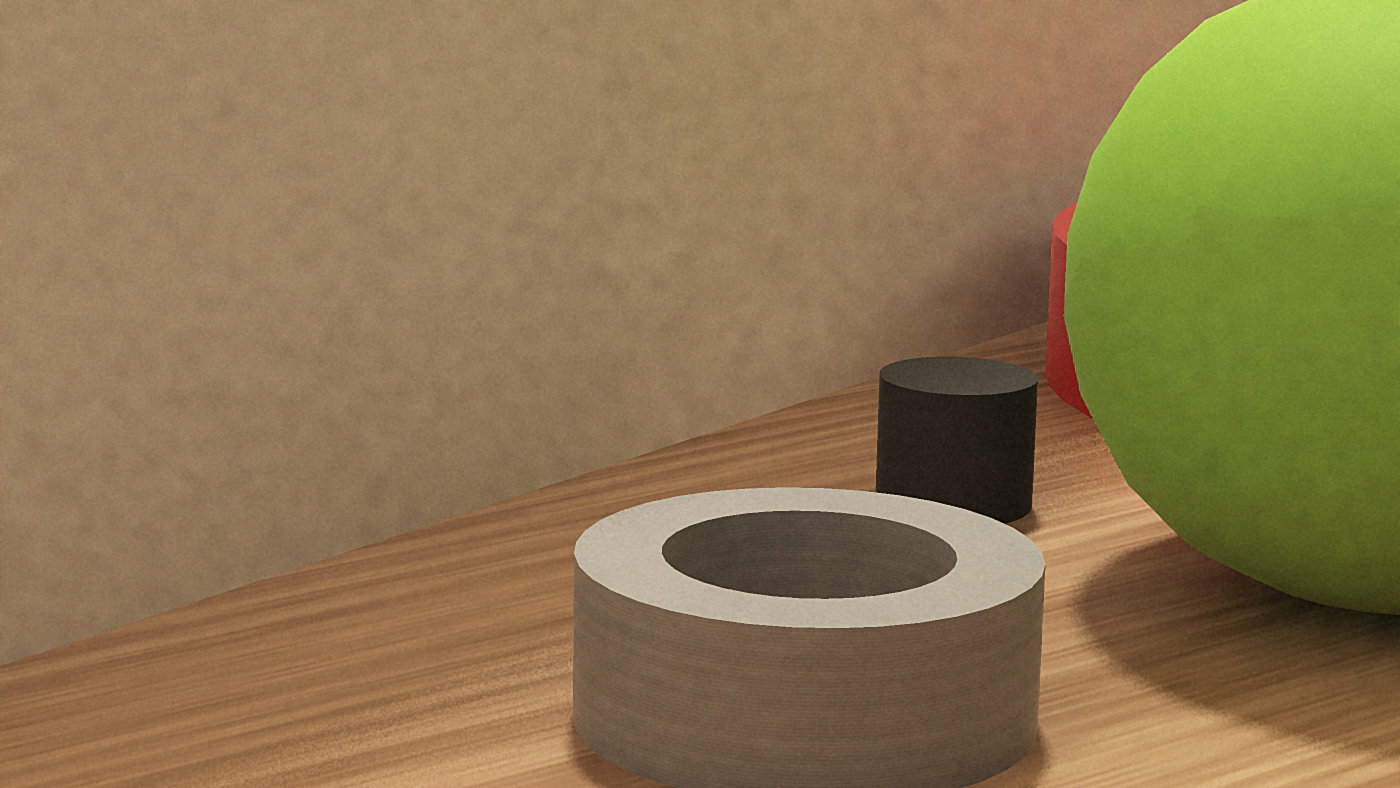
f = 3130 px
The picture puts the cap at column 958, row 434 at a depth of 16.2 inches.
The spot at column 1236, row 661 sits 14.4 inches from the camera.
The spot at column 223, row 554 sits 15.0 inches from the camera.
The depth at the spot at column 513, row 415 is 16.6 inches.
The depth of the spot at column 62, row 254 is 13.9 inches.
